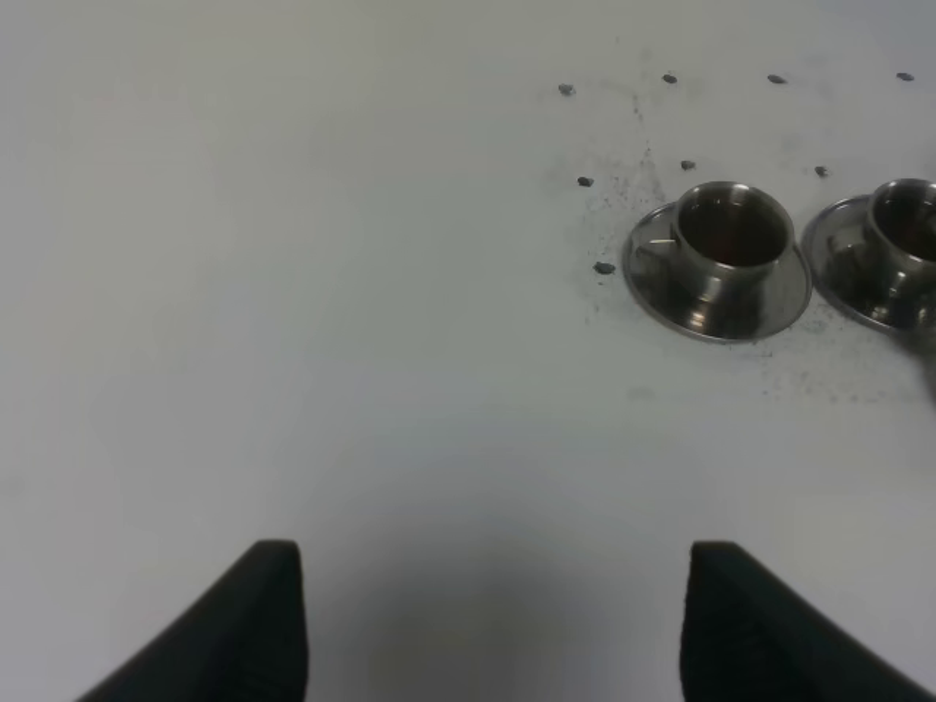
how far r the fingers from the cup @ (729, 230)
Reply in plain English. 36 centimetres away.
